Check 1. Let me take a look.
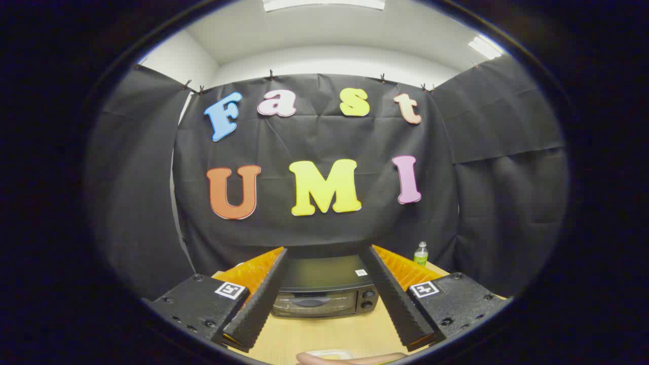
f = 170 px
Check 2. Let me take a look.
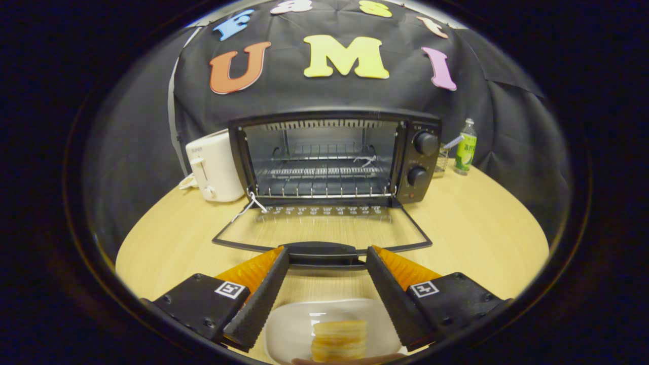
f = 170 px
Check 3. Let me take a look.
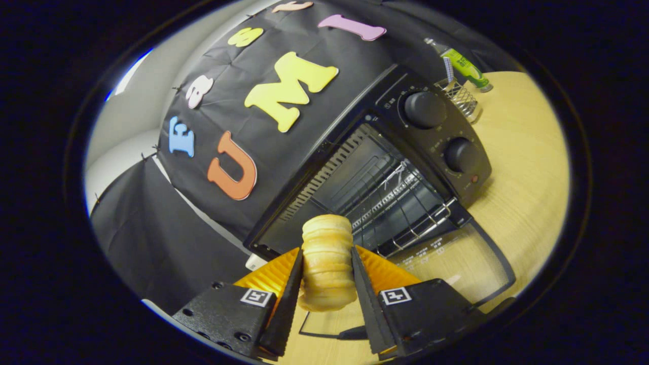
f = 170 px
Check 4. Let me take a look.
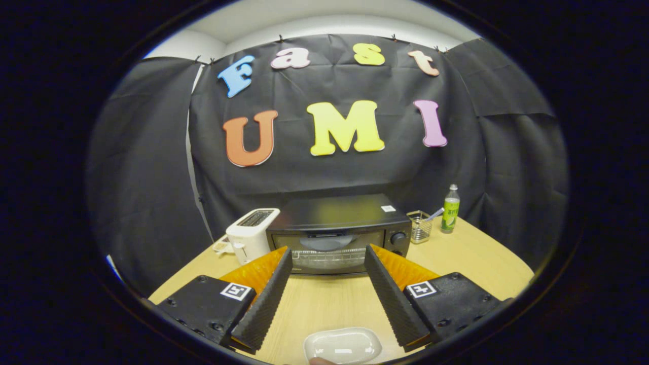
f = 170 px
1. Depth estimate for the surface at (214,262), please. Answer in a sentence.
The distance between the camera and the surface at (214,262) comes out to 41.5 centimetres.
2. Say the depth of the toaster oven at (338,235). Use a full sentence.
From where the picture was taken, the toaster oven at (338,235) is about 32.4 centimetres away.
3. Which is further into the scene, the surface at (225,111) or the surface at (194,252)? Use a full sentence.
Ranking the surface at (225,111) and the surface at (194,252) by depth, the farther comes out as the surface at (225,111).
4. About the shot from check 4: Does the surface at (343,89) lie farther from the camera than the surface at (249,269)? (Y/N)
Y
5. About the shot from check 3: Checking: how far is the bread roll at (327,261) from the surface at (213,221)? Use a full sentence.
Going straight from the bread roll at (327,261) to the surface at (213,221) covers 94.2 centimetres.
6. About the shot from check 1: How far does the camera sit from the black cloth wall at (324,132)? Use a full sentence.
The range from the camera to the black cloth wall at (324,132) is 87.4 centimetres.
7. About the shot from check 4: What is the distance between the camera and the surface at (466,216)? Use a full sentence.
Looking through the camera, the surface at (466,216) is about 78.1 centimetres away.
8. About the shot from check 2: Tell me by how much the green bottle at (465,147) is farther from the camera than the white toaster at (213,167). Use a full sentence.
Behind the white toaster at (213,167), at a greater camera distance, sits the green bottle at (465,147), by 10.4 centimetres.
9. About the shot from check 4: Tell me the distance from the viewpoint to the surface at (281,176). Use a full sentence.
The distance from the camera to the surface at (281,176) is 73.7 centimetres.
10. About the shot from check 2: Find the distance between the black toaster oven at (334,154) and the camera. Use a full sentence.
The distance between the camera and the black toaster oven at (334,154) comes out to 42.6 centimetres.
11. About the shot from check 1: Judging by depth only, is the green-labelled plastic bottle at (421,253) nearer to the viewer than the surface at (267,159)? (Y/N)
Y
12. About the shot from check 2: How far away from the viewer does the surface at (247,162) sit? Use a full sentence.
From the lens, the surface at (247,162) is about 23.2 centimetres away.
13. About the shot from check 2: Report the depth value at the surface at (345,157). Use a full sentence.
From where the picture was taken, the surface at (345,157) is about 40.7 centimetres away.
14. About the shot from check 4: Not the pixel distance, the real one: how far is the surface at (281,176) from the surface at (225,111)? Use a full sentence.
The Euclidean distance from the surface at (281,176) to the surface at (225,111) measures 57.9 centimetres.
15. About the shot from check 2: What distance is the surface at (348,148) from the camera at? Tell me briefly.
The surface at (348,148) sits 43.8 centimetres from the camera.
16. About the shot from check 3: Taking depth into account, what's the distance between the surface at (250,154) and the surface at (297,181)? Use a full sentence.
The real-world distance between the surface at (250,154) and the surface at (297,181) is approximately 57.9 centimetres.
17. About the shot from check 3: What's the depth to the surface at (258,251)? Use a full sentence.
The range from the camera to the surface at (258,251) is 20.3 centimetres.
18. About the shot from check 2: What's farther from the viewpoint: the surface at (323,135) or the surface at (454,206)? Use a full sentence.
Of the surface at (323,135) and the surface at (454,206), the more distant from the viewpoint is the surface at (323,135).
